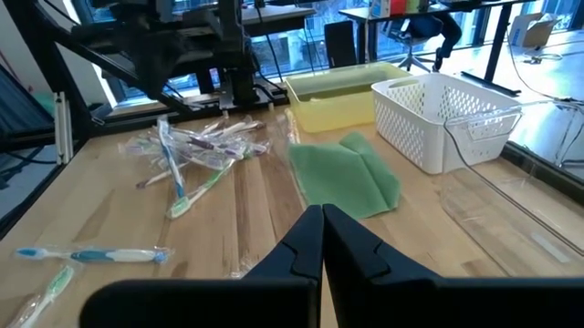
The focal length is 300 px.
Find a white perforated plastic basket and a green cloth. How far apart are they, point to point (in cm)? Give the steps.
White perforated plastic basket: pixel (421, 100), depth ≈ 56.3 cm
Green cloth: pixel (345, 178), depth ≈ 41.5 cm
Gap in the image plane ≈ 21.9 cm
Depth gap = 56.3 − 41.5 = 14.8 cm
Straight-line distance = √(gap in the image plane² + depth gap²) = √(21.9² + 14.8²) = 26.4 cm
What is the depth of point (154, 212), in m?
0.410
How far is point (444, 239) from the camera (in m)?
0.326
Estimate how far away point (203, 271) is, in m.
0.319
